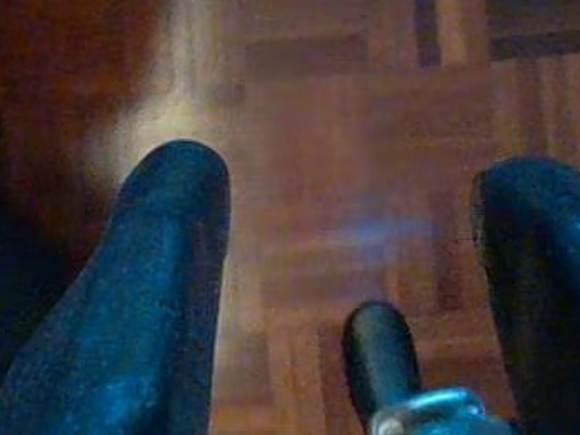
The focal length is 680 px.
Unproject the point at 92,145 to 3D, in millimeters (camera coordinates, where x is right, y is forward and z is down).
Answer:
(-199, 679, -72)

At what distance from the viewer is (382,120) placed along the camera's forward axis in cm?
66.3

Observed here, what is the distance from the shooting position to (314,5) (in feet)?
2.17

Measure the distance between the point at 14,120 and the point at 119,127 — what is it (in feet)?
0.36

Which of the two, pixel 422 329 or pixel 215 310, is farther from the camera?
pixel 422 329

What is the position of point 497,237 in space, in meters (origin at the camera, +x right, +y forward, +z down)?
(0.030, 0.096, 0.003)

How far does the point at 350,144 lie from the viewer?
666 millimetres

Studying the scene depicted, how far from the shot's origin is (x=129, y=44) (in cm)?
66.9

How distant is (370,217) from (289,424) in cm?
22.0

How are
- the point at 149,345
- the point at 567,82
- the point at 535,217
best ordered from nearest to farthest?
1. the point at 149,345
2. the point at 535,217
3. the point at 567,82

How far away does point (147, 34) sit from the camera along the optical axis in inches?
26.34

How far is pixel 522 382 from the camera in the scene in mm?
92

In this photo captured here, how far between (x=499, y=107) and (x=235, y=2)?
28.4 centimetres

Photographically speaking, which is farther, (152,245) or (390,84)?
(390,84)

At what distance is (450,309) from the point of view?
2.188ft

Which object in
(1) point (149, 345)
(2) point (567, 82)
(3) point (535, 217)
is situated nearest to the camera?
(1) point (149, 345)

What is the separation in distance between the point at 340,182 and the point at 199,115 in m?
0.16

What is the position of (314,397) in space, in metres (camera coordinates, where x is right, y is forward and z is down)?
(0.024, 0.679, 0.175)

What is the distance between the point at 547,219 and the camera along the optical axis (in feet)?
0.26

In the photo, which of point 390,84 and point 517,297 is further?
point 390,84

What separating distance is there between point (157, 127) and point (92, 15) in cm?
13.2

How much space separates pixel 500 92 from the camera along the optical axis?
2.158 feet

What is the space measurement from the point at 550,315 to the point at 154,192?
4.9cm
